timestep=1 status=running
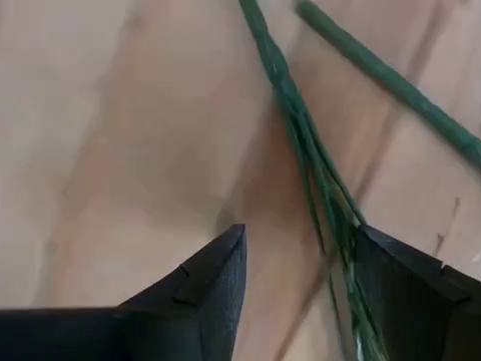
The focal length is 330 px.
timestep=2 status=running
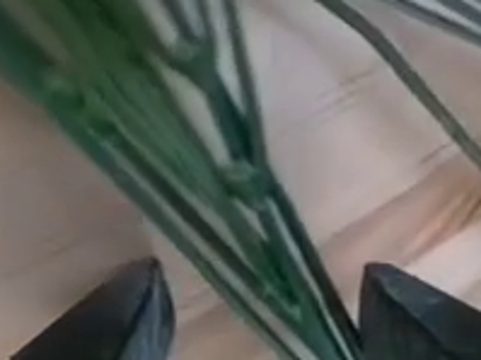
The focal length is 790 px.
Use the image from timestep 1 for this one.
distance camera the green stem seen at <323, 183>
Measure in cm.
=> Roughly 10.3 centimetres
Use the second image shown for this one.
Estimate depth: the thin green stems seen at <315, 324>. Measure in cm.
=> Roughly 10.6 centimetres
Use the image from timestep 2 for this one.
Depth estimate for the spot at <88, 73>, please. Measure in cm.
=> Roughly 9.1 centimetres
